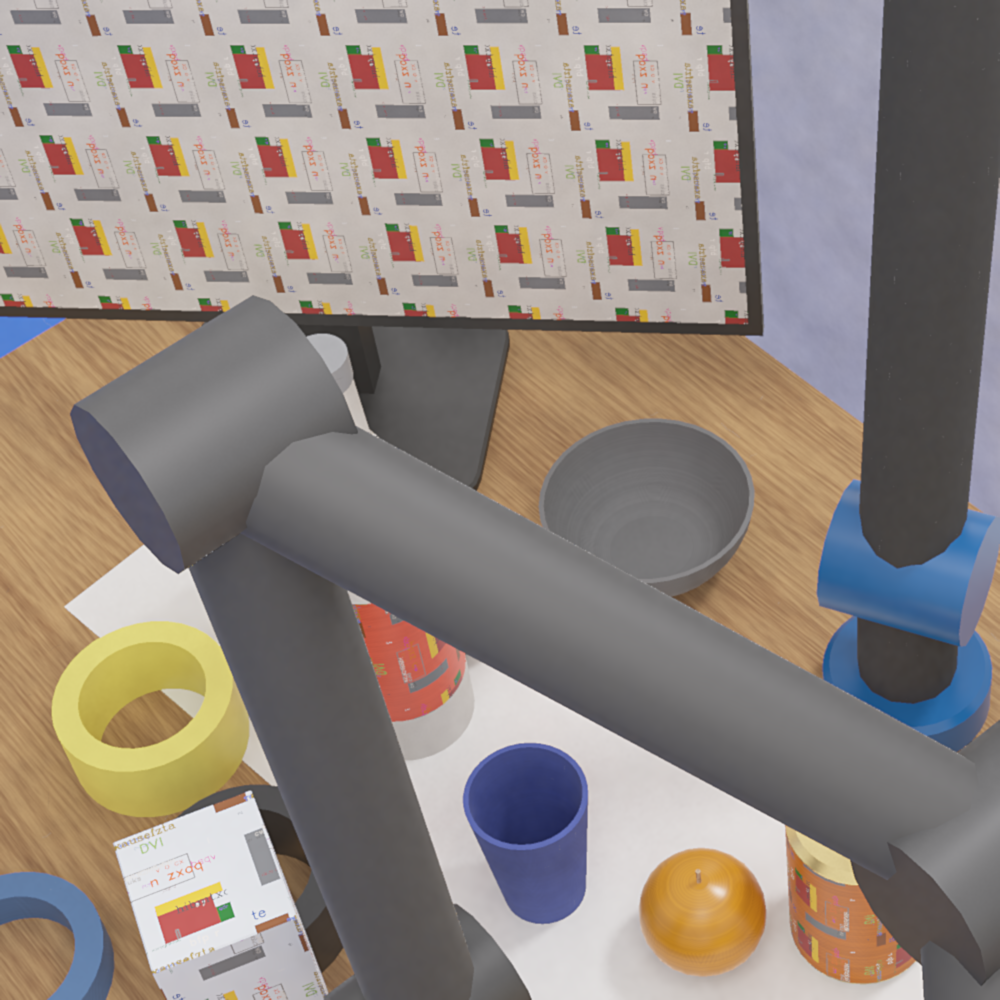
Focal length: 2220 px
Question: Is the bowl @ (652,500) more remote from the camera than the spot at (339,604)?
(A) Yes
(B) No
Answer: (A)

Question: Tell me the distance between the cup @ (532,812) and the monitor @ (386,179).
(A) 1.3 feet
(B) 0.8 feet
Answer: (A)

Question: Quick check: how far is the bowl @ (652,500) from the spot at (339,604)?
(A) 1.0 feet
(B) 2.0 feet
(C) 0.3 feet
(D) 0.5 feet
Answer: (B)

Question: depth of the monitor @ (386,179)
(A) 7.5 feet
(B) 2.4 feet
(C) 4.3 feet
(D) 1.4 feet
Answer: (C)

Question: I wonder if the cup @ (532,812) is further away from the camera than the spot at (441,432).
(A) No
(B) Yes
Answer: (A)

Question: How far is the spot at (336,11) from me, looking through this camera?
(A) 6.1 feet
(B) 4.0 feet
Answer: (B)

